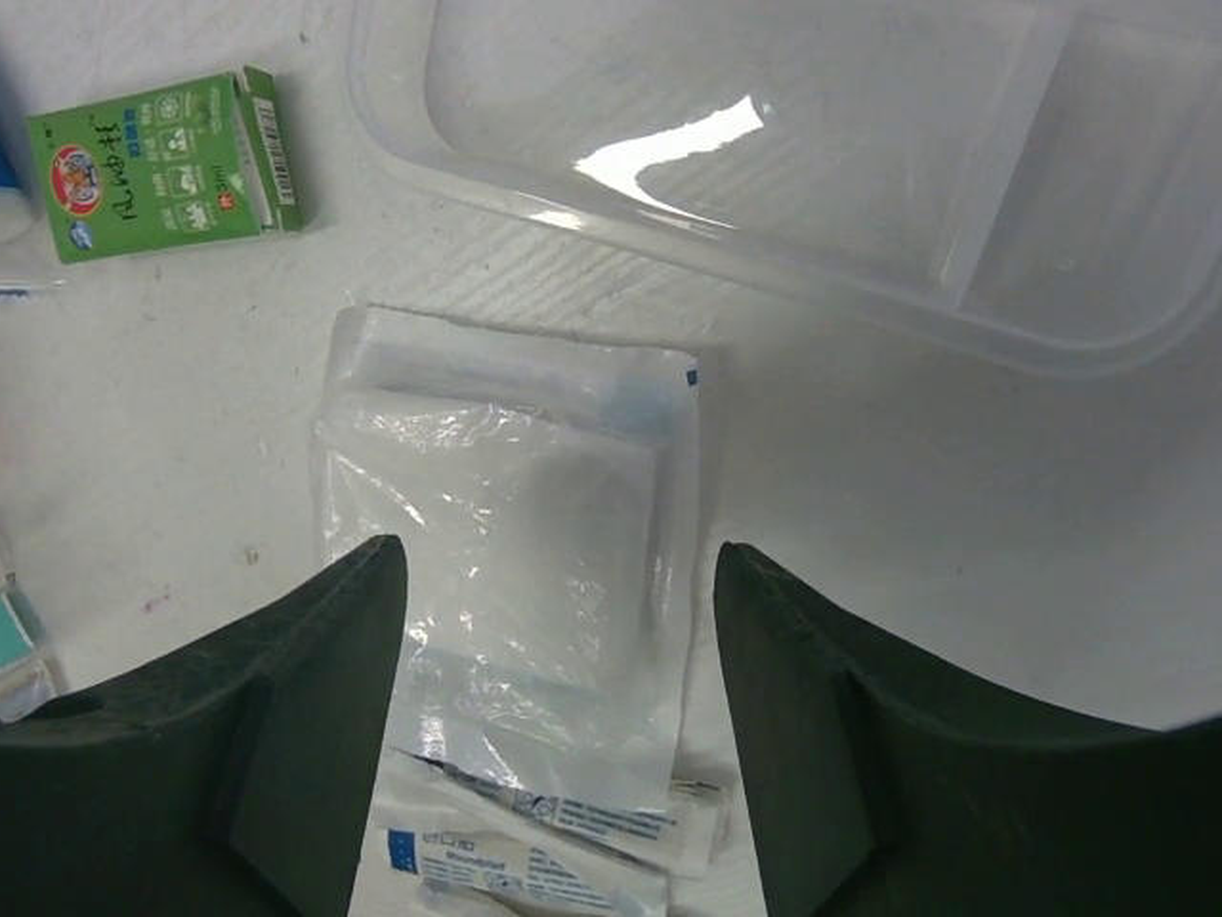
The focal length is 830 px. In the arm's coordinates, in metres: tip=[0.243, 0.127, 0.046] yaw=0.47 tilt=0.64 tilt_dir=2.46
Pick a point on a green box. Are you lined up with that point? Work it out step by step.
Green box: at (161, 163)
Going straight down, the gripper lands at: (616, 485)
Offset right in the picture ≈ -0.098 m
Offset up in the picture ≈ 0.070 m
Picture right, in the arm's axes = (cos(yaw), sin(yaw)) = (cos(0.47), sin(0.47)) = (0.892, 0.453)
Picture up, in the arm's axes = (-sin(yaw), cos(yaw)) = (-0.453, 0.892)
Move = offset right · picture right + offset up · picture up = -0.098 · (0.892, 0.453) + 0.070 · (-0.453, 0.892) = (-0.119, 0.018) m
New position = tip + move = (0.243, 0.127) + (-0.119, 0.018) = (0.124, 0.145) m
Distance to move = √((-0.119)² + 0.018²) = 0.120 m
Lined up (within 0.02 m)? 0.120 ≥ 0.02, so no
